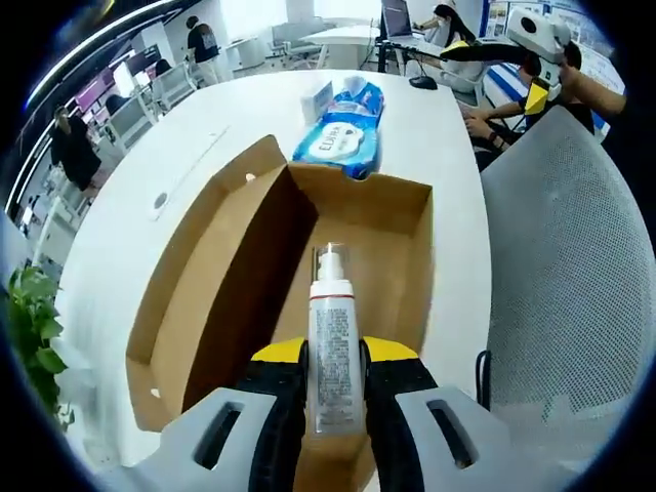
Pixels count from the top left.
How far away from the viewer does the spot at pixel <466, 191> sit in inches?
Approx. 11.9 in

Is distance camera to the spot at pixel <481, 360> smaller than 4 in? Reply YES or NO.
NO

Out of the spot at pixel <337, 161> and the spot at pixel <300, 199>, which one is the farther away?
The spot at pixel <337, 161>

